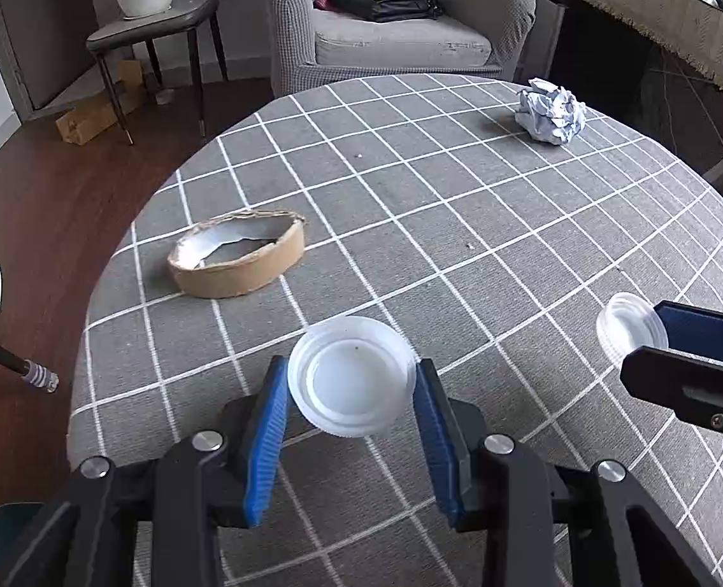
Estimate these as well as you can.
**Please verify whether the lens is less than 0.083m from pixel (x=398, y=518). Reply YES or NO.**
NO.

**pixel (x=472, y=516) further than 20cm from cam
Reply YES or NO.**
NO.

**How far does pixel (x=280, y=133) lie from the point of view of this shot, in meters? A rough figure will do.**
Around 0.24m.

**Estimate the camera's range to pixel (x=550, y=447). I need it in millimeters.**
Around 129mm.

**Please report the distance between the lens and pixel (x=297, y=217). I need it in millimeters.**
Around 172mm.

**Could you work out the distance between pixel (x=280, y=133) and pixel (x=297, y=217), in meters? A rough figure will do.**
Around 0.10m.

